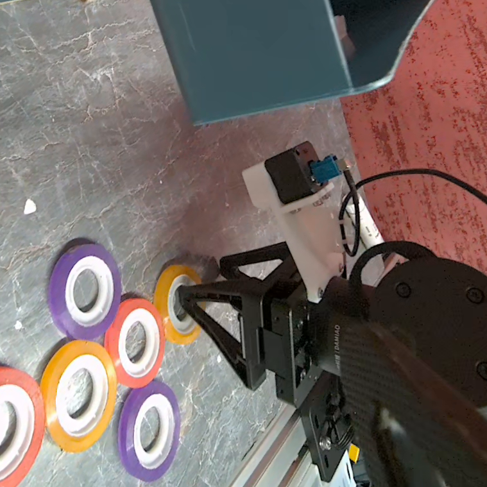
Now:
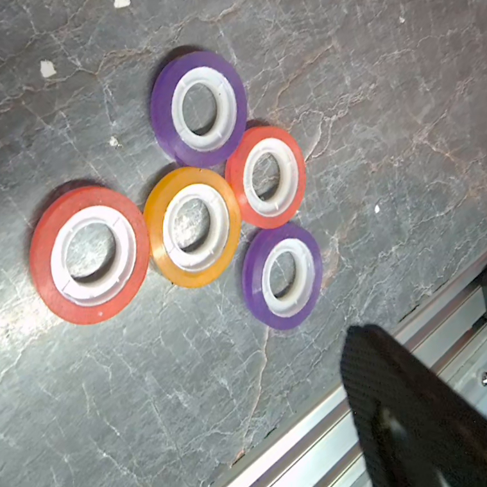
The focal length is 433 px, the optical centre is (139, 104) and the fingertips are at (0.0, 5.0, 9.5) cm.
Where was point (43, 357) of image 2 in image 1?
out of view
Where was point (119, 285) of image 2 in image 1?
[18, 458]
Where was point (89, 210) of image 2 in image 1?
out of view
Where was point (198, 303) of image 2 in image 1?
[82, 467]
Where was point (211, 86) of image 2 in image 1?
[95, 271]
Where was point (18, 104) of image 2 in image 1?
out of view
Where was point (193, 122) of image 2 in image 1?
[80, 302]
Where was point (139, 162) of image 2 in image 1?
[38, 340]
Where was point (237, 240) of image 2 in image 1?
[113, 402]
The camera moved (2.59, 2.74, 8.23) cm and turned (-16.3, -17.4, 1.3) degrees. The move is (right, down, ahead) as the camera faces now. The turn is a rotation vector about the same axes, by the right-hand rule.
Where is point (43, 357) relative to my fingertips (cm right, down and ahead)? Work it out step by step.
In image 1: out of view, so can't triangulate
Depth by eye ≈ 18.4 cm
Right of the camera ≈ -4.1 cm
Down from the camera ≈ 10.1 cm
From the fingertips = (right, down, depth) - fingertips = (-4.1, 10.1, 18.4) - (0.0, 5.0, 9.5) = (-4.1, 5.1, 8.9) cm
Is that point where the fingertips would close? no
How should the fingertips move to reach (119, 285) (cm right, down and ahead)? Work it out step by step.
In image 1: (18, 458)
Lens distortion: small
Corrected for the turn = (18, 458) rotated by (16.3, 17.4, -1.3) degrees = (167, 281)
Disparity in x = 167 - 119 = 48 px
Pixels from centre = 167 - 139 = 28 px
Depth = (focal length × move right - pixels from centre × move ahead) / disparity = (433 × 2.59 - 28 × 8.23) / 48 = (1121.47 - 230.44) / 48 = 891.03 / 48 = 18.6 cm
Right of the camera ≈ -0.8 cm
Down from the camera ≈ 7.3 cm
From the fingertips = (right, down, depth) - fingertips = (-0.8, 7.3, 18.6) - (0.0, 5.0, 9.5) = (-0.8, 2.3, 9.1) cm
Is that point where the fingertips would close? no
